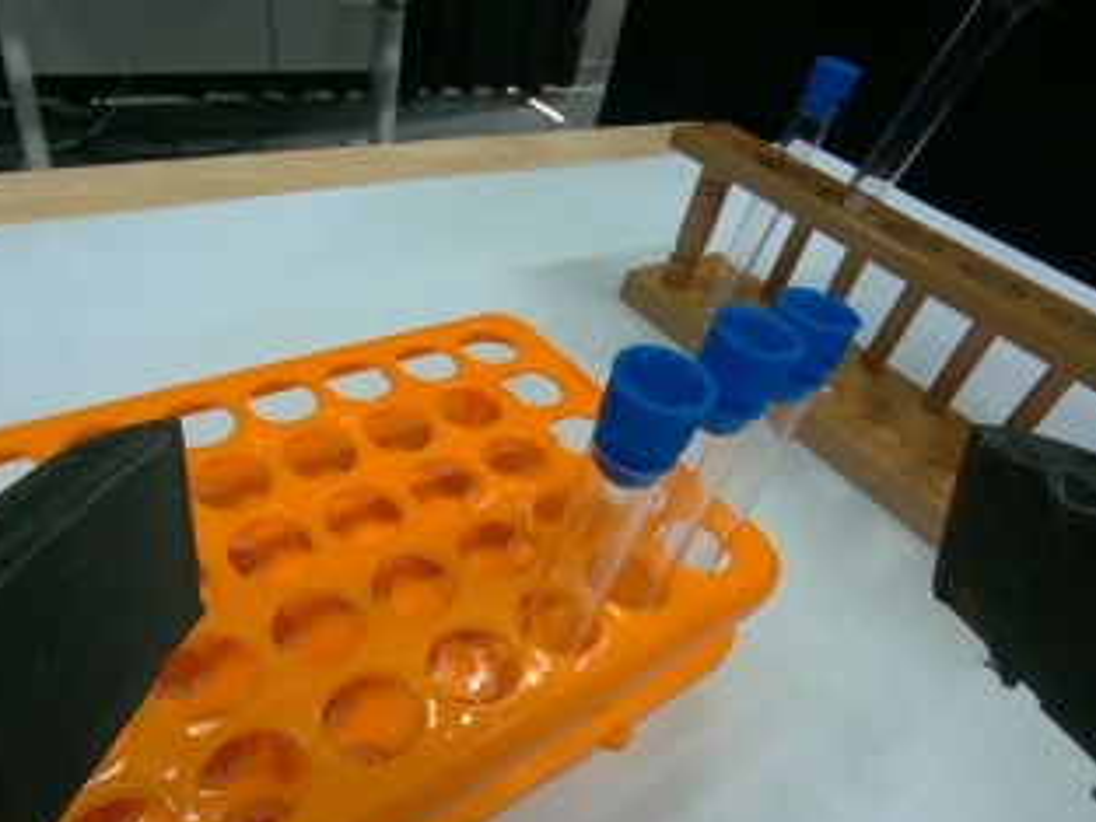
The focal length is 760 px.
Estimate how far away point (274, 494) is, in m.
0.17
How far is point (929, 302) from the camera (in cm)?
42.4
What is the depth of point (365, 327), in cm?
31.8
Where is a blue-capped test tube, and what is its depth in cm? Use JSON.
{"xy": [656, 407], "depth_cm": 11.1}
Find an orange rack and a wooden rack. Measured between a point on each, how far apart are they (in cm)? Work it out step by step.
Orange rack: at (355, 711), depth ≈ 14.4 cm
Wooden rack: at (887, 428), depth ≈ 30.2 cm
Difference across the image ≈ 19.1 cm
Depth difference = 30.2 - 14.4 = 15.8 cm
Distance = √(difference across the image² + depth difference²) = √(19.1² + 15.8²) = 24.8 cm
